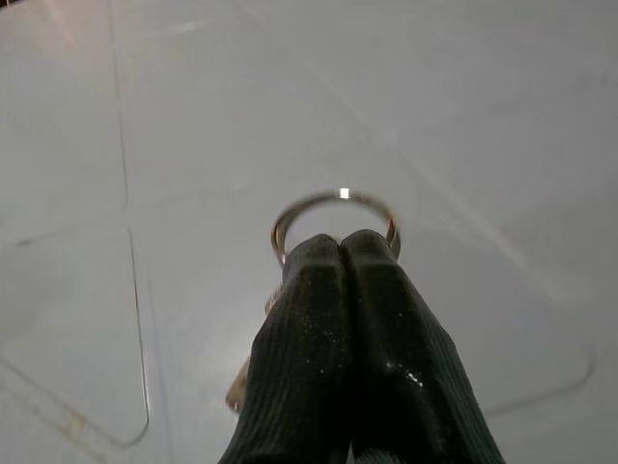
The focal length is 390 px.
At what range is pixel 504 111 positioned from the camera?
0.175 metres

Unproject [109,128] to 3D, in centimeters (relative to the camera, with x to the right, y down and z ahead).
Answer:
(-10.8, -5.3, 21.3)

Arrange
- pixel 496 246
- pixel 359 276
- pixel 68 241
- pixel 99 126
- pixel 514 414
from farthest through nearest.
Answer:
pixel 99 126 > pixel 68 241 > pixel 496 246 > pixel 514 414 > pixel 359 276

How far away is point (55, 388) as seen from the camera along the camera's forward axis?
116 mm

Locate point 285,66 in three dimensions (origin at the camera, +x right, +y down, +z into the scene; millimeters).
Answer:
(-13, -96, 235)

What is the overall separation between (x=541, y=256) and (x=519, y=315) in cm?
2.3

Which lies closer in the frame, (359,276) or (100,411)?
(359,276)

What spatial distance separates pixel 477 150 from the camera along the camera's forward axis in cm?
15.8

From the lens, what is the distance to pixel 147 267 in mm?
140

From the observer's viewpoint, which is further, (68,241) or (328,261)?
(68,241)

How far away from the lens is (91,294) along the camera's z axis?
13.7 centimetres

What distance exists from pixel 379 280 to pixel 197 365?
68 mm

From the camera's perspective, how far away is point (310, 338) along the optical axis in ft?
0.198

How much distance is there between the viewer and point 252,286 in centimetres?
12.6

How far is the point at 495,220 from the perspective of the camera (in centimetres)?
13.3

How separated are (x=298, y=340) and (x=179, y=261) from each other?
0.090m

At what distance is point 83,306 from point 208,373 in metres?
0.057
